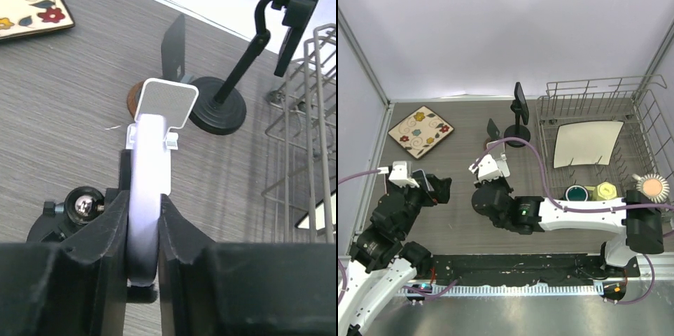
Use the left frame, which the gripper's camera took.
The lilac phone @ <152, 154> has a depth from the camera of 11.4 cm.
The scene depth at the point at <252, 195> is 43.0 cm.
From the viewpoint of this photo, the point at <99, 233> is 8.8 cm away.
Looking through the camera, the point at <160, 58> is about 49.7 cm away.
